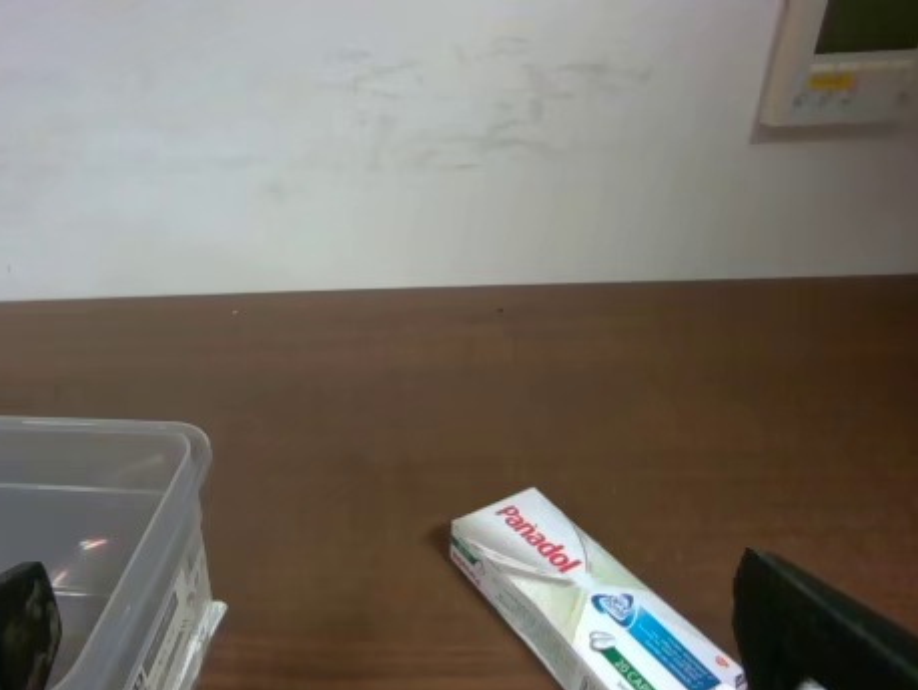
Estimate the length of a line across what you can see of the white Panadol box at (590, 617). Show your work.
True size ≈ 5.1 cm
Opposite edges: (548, 667), (629, 573)
Size in pixels = √((629 - 548)² + (667 - 573)²) = 124 px
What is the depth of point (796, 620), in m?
0.075
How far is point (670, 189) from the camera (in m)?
0.579
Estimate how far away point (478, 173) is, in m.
0.574
